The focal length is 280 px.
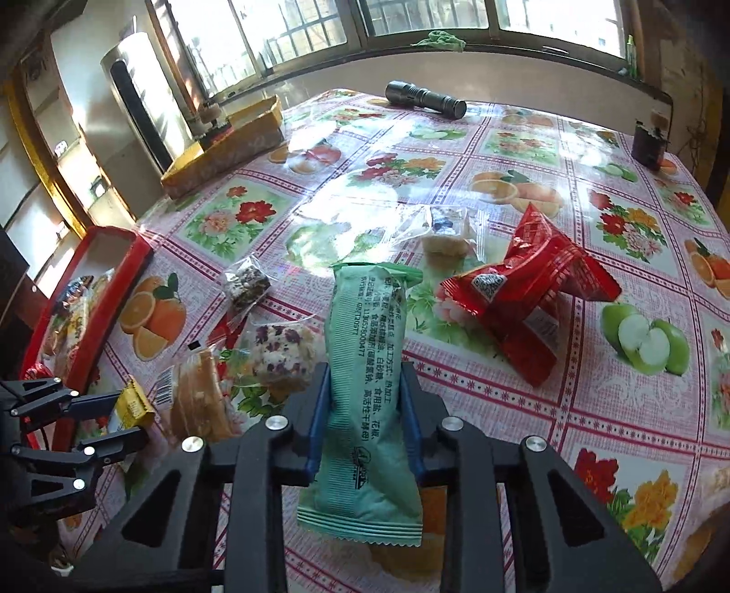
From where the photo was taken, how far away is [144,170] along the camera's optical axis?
1398 mm

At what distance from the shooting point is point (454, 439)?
2.72 inches

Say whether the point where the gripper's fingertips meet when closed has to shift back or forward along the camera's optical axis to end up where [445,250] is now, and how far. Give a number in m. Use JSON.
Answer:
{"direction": "forward", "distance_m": 0.045}

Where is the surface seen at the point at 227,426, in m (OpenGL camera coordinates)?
(-0.073, -0.068, -0.129)

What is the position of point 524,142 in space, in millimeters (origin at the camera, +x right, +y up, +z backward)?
(203, 198, -267)

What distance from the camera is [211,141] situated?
1.030 feet

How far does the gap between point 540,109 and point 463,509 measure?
1208 mm

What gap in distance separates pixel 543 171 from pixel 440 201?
132 mm

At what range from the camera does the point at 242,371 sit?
16.3 cm

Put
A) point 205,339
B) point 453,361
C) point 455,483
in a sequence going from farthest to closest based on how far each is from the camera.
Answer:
point 205,339
point 453,361
point 455,483

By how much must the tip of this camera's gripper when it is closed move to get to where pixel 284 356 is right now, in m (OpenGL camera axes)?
(-0.041, 0.008, -0.011)

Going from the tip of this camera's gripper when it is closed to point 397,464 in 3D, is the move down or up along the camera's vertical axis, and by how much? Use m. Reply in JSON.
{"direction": "down", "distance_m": 0.024}

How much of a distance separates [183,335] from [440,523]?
8.40 inches

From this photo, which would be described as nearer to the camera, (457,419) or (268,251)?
(457,419)

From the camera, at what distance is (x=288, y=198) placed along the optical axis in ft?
0.862

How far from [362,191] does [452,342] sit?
0.565ft

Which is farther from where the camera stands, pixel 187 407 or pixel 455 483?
pixel 187 407

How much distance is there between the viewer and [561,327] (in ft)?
0.425

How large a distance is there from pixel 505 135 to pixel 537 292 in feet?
0.982

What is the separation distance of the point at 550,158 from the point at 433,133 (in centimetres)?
15.8

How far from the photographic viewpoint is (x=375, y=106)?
0.399 metres

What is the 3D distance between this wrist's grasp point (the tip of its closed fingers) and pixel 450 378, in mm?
43

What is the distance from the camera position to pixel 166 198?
1.104 feet

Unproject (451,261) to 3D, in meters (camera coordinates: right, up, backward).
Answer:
(0.059, 0.026, -0.176)

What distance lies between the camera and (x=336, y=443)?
3.84 inches

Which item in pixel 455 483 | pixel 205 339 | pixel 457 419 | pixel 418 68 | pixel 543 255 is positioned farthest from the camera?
pixel 418 68

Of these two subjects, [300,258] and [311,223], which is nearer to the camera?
[300,258]
